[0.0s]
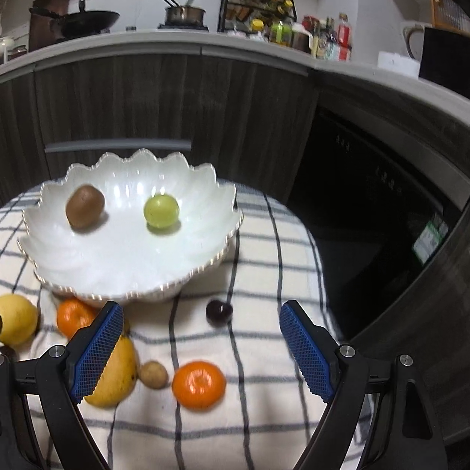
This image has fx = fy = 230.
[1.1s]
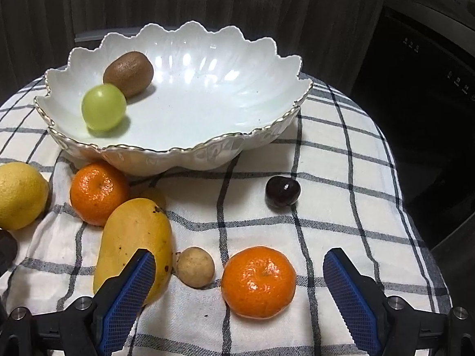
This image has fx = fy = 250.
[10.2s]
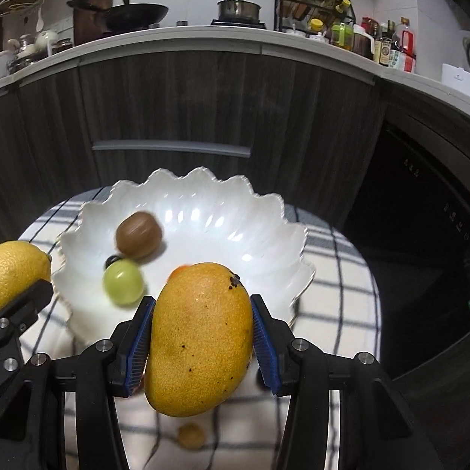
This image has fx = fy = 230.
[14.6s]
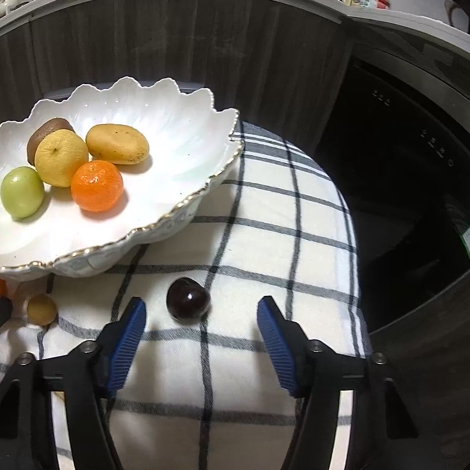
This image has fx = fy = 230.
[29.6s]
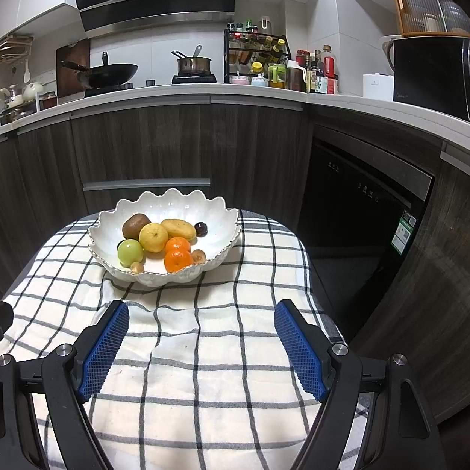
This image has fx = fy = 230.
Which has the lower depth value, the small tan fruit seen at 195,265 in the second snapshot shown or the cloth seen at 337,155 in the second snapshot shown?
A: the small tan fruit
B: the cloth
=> A
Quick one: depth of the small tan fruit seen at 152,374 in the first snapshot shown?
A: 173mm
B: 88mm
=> A
